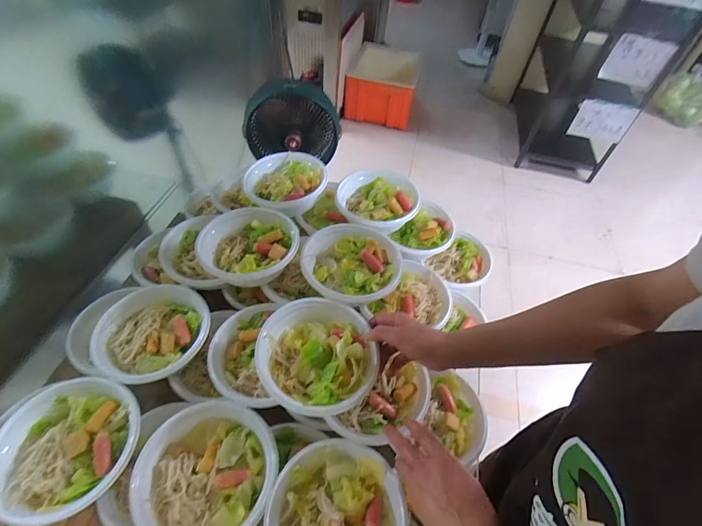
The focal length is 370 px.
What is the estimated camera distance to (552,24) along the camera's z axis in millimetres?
2038

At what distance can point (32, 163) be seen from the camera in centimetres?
76.3

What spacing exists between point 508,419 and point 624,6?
238.9 centimetres

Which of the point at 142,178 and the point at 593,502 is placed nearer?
the point at 593,502

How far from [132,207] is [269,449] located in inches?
27.59

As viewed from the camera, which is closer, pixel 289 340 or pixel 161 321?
pixel 289 340

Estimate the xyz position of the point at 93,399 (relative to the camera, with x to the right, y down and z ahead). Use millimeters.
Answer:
(-351, 186, 497)

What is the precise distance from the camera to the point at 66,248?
80.6 cm

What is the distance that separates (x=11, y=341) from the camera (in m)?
0.725

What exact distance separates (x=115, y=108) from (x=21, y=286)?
498mm

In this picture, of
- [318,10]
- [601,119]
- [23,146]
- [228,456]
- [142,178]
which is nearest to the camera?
[228,456]

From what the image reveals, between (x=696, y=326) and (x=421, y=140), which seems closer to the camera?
(x=696, y=326)

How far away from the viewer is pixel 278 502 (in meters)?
0.446

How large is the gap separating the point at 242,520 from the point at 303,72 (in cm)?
220.5

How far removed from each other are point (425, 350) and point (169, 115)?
3.346 ft

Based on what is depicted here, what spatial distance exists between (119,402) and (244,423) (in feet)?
0.575

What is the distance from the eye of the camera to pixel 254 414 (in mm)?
505

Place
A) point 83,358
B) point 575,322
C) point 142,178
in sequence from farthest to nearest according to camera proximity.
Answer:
point 142,178 → point 83,358 → point 575,322

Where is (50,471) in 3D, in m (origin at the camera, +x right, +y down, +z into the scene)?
(-0.367, 0.255, 0.446)

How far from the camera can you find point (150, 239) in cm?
74.2

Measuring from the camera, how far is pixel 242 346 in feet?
1.904

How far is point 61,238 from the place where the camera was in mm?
797

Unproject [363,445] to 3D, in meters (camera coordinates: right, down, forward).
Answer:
(0.016, 0.245, 0.491)
